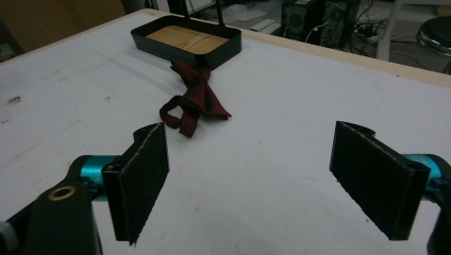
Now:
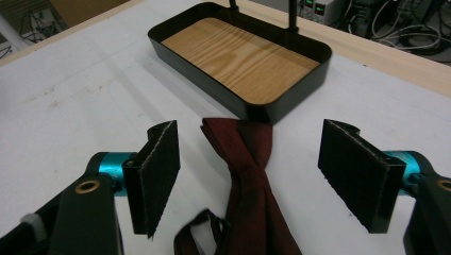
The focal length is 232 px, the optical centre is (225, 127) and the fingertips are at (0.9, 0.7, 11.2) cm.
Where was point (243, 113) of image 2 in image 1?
[194, 62]
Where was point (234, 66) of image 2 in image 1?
[189, 46]
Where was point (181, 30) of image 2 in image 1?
[153, 32]
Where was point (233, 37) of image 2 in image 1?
[187, 34]
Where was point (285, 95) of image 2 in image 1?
[215, 50]
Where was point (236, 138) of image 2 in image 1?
[191, 69]
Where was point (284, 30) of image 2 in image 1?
[217, 26]
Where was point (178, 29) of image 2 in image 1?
[151, 31]
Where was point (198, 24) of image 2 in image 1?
[164, 29]
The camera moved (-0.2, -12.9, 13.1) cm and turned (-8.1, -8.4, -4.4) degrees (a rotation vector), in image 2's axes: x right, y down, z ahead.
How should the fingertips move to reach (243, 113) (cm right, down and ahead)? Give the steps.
Match in image 1: (194, 62)
Lens distortion: small
Without the rotation = (194, 62) rotated by (8.1, 8.4, 4.4) degrees = (234, 25)
Shift in y = 25 − 113 = -88 px
Pixels from centre = 25 − 127 = -102 px
Depth = (focal length × move down − pixels from centre × move ahead) / shift = (232 × (-12.9) − (-102) × 13.1) / (-88) = (-2992.8 − (-1336.2)) / (-88) = -1656.6 / (-88) = 18.8 cm
Right of the camera = (x − centre x) × depth / focal length = (243 − 225) × 18.8 / 232 = 1.5 cm
Down from the camera = (y − centre y) × depth / focal length = (113 − 127) × 18.8 / 232 = -1.1 cm
Offset = (right, down, depth) − fingertips = (1.5, -1.1, 18.8) − (0.9, 0.7, 11.2) = (0.6, -1.8, 7.6) cm
Would the fingertips close on that exact spot? no
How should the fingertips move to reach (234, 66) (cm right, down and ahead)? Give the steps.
Match in image 1: (189, 46)
Lens distortion: small
Without the rotation = (189, 46) rotated by (8.1, 8.4, 4.4) degrees = (230, 7)
Shift in y = 7 − 66 = -59 px
Pixels from centre = 7 − 127 = -120 px
Depth = (focal length × move down − pixels from centre × move ahead) / shift = (232 × (-12.9) − (-120) × 13.1) / (-59) = (-2992.8 − (-1572)) / (-59) = -1420.8 / (-59) = 24.1 cm
Right of the camera = (x − centre x) × depth / focal length = (234 − 225) × 24.1 / 232 = 0.9 cm
Down from the camera = (y − centre y) × depth / focal length = (66 − 127) × 24.1 / 232 = -6.3 cm
Offset = (right, down, depth) − fingertips = (0.9, -6.3, 24.1) − (0.9, 0.7, 11.2) = (0.0, -7.0, 12.9) cm
Would the fingertips close on that exact spot? no
